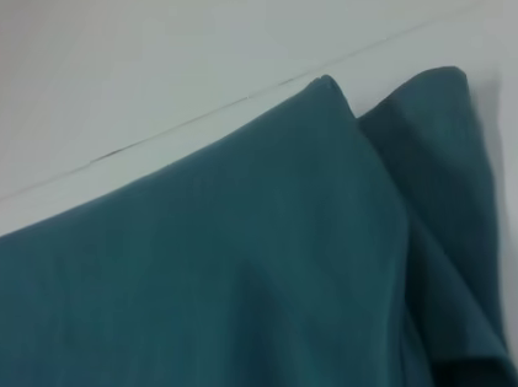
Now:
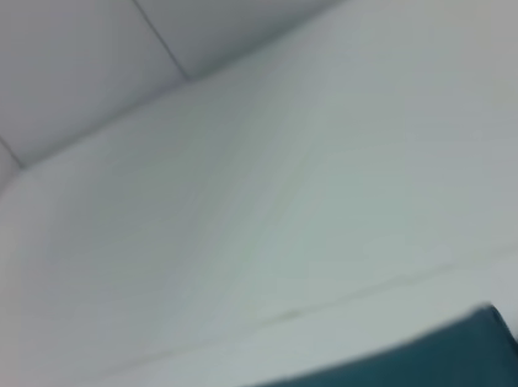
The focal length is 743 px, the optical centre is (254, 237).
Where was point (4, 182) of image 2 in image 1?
out of view
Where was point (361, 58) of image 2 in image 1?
out of view
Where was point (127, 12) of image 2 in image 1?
out of view
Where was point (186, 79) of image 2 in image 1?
out of view
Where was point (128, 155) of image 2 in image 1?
out of view
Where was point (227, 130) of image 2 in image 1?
out of view
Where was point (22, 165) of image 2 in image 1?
out of view
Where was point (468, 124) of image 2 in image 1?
out of view
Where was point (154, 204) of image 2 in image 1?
out of view
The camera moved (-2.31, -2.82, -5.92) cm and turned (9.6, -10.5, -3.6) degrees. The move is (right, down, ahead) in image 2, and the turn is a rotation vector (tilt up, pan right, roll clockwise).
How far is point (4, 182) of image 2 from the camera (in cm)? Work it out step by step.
In image 1: out of view, so can't triangulate
Depth ≈ 128.1 cm
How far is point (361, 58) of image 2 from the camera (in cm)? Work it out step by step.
In image 1: out of view, so can't triangulate
Depth ≈ 77.3 cm
